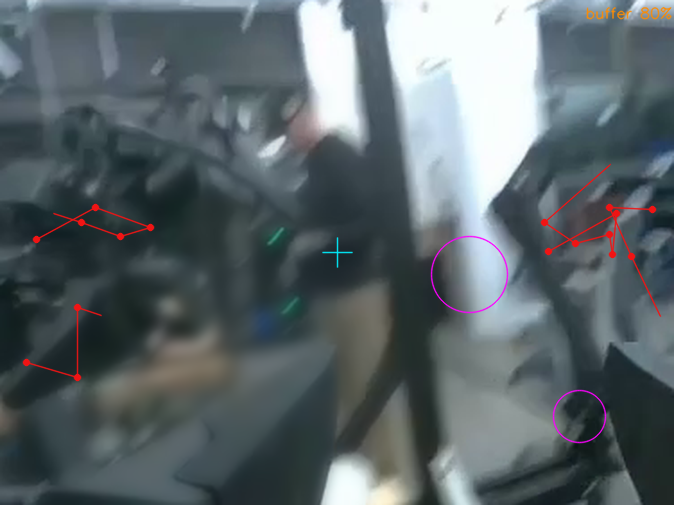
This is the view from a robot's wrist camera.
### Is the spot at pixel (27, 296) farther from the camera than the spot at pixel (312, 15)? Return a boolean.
false

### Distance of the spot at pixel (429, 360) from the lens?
0.7 m

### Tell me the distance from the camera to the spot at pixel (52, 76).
4.5 m

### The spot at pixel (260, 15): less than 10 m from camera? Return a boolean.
true

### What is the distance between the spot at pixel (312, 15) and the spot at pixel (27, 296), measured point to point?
4.9 m

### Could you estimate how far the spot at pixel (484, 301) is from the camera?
5.0 m

